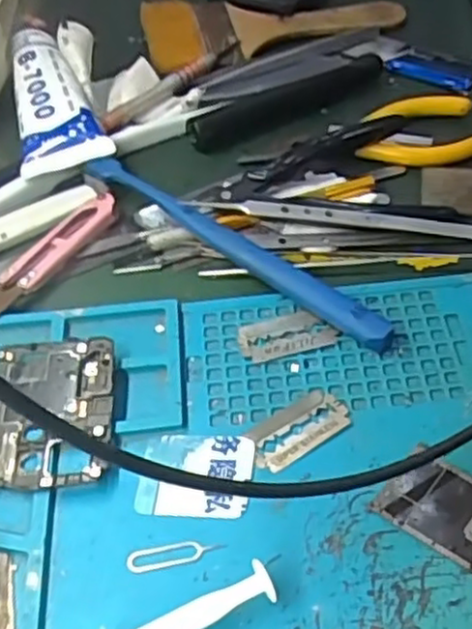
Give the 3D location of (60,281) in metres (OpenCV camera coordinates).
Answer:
(-0.078, -0.012, 0.342)

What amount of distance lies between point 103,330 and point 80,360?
25mm

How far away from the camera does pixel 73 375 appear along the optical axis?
290 mm

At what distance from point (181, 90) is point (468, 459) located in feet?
0.944

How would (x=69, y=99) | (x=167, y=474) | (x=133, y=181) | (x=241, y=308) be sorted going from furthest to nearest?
(x=69, y=99), (x=133, y=181), (x=241, y=308), (x=167, y=474)

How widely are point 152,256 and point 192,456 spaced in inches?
4.59

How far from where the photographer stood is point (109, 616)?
22.2 centimetres

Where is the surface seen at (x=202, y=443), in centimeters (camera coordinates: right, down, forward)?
(-1.2, 4.9, 26.7)

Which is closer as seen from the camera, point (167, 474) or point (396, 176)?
point (167, 474)

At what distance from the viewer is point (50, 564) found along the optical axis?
9.39 inches

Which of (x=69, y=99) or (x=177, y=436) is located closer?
(x=177, y=436)

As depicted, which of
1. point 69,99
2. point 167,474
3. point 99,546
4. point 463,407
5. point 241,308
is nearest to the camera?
point 167,474

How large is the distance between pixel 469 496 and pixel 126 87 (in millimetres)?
306

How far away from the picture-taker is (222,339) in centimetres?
30.7

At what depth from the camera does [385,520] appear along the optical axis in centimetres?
23.7

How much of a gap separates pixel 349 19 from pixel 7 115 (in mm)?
215

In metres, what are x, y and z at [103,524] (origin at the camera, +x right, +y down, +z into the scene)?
(-0.046, 0.074, 0.246)

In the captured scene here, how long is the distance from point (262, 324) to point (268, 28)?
0.252 metres

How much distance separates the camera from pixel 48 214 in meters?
0.371

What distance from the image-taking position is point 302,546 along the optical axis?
234 millimetres

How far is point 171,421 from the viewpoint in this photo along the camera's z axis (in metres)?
0.273

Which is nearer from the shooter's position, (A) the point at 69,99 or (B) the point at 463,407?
(B) the point at 463,407

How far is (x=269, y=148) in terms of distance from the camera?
0.399 m
